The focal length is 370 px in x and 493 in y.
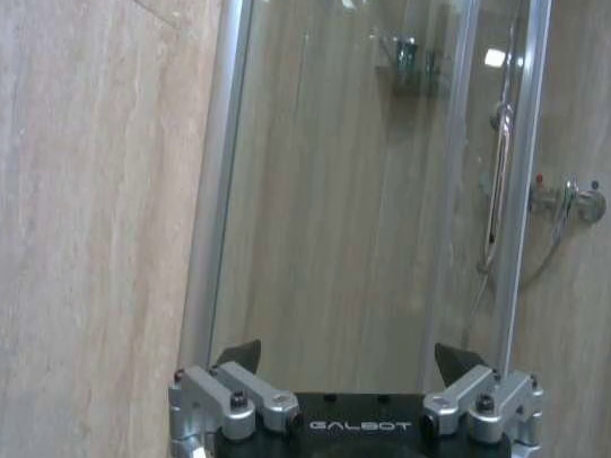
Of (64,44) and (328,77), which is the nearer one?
(64,44)

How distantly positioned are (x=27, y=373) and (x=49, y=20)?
27.9cm

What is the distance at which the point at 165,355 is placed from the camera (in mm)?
544

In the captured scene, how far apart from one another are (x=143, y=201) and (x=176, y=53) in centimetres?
16.3

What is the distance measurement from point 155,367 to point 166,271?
0.335 ft

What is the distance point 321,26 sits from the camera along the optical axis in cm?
53.3

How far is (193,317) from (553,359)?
963 millimetres

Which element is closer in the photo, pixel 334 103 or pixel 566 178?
pixel 334 103

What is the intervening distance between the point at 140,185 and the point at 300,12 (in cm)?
29.6

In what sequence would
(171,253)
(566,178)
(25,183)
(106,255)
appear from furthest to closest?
(566,178)
(171,253)
(106,255)
(25,183)

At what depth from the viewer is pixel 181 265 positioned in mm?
558

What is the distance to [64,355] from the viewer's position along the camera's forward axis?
17.14 inches

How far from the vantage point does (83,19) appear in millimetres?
428

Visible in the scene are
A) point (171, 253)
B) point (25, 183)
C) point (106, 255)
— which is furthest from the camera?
point (171, 253)

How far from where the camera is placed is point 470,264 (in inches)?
17.23

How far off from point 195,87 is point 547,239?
988 mm

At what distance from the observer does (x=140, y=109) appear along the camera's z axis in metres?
0.491

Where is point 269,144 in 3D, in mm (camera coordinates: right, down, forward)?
(-54, -96, 566)

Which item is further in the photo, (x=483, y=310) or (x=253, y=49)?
(x=253, y=49)

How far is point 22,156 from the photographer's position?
1.279 ft

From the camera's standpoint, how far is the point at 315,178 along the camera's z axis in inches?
20.38

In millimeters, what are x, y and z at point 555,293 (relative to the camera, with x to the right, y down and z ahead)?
(704, 137, 988)

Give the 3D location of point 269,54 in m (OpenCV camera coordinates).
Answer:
(-0.057, -0.209, 0.594)
